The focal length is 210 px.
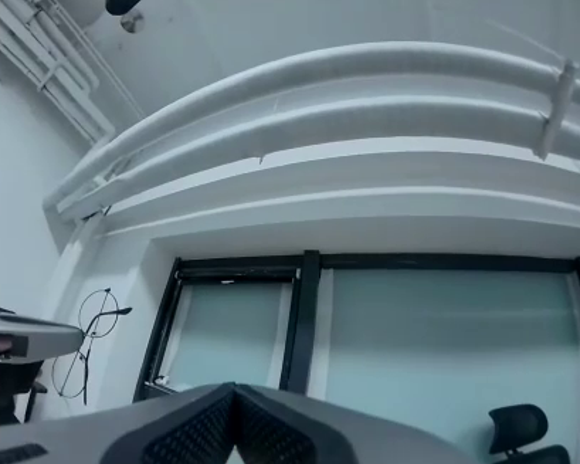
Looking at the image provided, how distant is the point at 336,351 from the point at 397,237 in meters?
0.56

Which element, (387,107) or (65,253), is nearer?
(387,107)

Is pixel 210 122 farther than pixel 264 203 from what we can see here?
Yes

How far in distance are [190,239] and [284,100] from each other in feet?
3.65

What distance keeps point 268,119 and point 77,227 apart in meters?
1.56

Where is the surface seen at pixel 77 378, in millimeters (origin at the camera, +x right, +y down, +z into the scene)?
(-1149, 746, 625)

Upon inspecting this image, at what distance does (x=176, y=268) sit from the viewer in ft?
4.08

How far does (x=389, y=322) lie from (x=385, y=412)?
15.04 inches

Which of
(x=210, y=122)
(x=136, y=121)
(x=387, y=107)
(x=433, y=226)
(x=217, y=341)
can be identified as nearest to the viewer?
(x=387, y=107)

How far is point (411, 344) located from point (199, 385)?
1053 mm

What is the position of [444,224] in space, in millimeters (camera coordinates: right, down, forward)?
(621, -52, 815)

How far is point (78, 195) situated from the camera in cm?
120.6

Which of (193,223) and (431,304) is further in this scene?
(193,223)

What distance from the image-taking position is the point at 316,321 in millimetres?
954

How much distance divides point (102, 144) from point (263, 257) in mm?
1551

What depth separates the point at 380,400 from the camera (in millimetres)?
693

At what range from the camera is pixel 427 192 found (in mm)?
864

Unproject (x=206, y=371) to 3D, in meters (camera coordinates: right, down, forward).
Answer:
(-0.419, 0.712, 0.893)

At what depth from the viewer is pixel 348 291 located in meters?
1.02

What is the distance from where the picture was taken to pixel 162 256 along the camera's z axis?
1169mm

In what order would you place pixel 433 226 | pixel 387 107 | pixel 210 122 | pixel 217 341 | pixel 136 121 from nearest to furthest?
1. pixel 387 107
2. pixel 433 226
3. pixel 217 341
4. pixel 210 122
5. pixel 136 121

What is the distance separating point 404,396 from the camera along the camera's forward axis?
0.68 metres

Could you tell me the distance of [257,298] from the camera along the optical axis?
1088 millimetres
